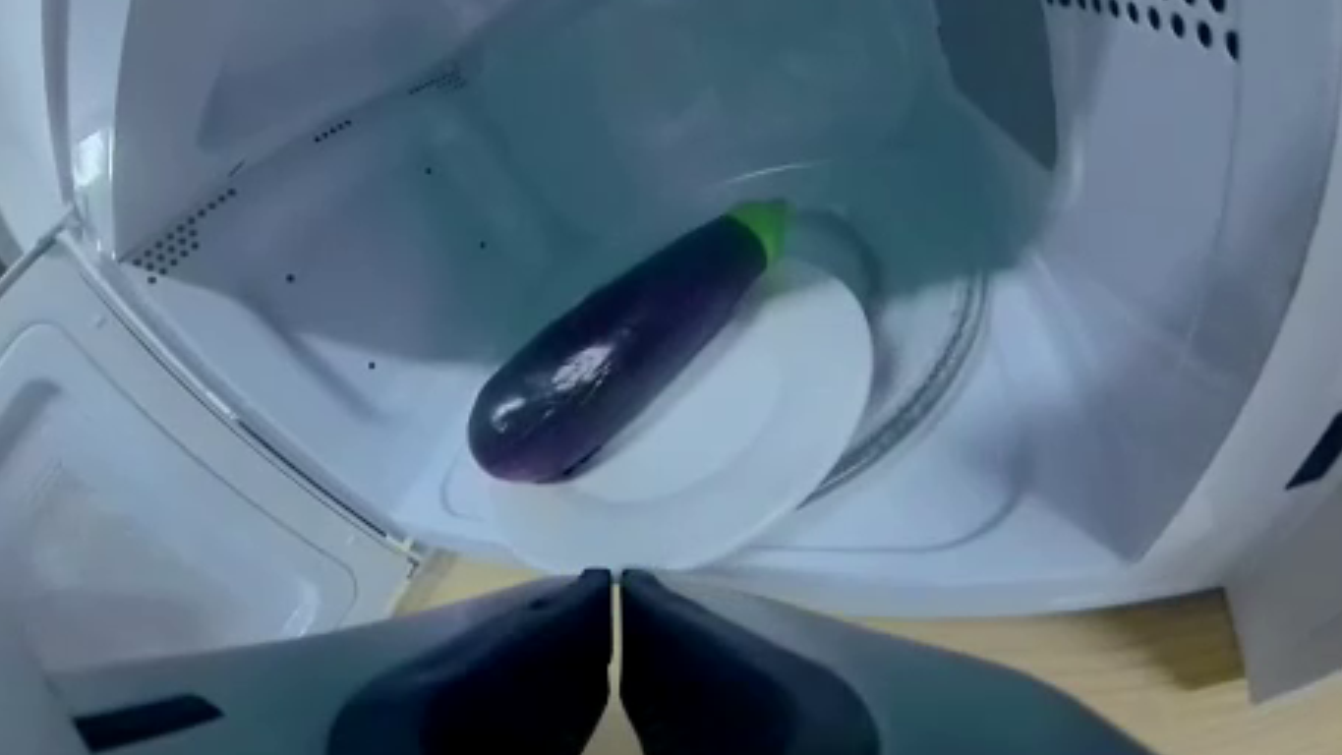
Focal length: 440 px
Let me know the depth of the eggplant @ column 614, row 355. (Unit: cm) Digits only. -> 15.2
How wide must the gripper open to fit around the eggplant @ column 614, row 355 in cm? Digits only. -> 4.3
